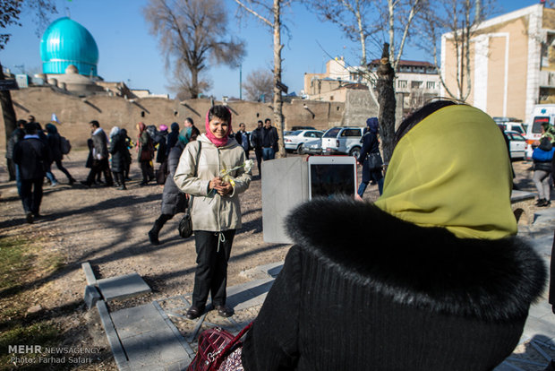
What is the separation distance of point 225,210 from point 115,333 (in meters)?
1.43

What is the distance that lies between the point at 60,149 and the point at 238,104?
25832mm

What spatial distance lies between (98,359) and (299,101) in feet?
120

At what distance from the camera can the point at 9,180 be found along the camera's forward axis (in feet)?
41.2

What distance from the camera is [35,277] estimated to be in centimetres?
495

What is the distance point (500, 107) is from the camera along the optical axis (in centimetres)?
3769

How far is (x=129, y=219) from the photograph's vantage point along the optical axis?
321 inches

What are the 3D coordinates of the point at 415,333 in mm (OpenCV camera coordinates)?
(350, 375, 969)

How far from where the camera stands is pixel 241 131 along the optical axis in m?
16.3

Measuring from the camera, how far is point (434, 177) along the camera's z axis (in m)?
1.01

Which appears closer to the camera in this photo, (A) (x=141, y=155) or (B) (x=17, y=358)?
(B) (x=17, y=358)

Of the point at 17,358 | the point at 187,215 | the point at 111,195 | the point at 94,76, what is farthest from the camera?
the point at 94,76

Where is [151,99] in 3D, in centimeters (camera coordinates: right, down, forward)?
(-1085, -738, 3303)

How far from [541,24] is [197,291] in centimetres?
3997

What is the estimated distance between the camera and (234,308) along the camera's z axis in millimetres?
3945

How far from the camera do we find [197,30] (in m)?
39.8

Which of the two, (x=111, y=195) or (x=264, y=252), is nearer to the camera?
(x=264, y=252)

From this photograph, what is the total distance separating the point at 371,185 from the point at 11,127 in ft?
37.5

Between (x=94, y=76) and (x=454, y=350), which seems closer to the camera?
(x=454, y=350)

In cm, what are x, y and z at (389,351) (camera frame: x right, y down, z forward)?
(29, 43, 98)

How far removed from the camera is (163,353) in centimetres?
310

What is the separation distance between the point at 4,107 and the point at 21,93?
19945mm

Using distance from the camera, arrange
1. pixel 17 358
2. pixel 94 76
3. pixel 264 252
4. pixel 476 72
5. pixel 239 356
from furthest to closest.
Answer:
pixel 94 76 > pixel 476 72 > pixel 264 252 > pixel 17 358 > pixel 239 356
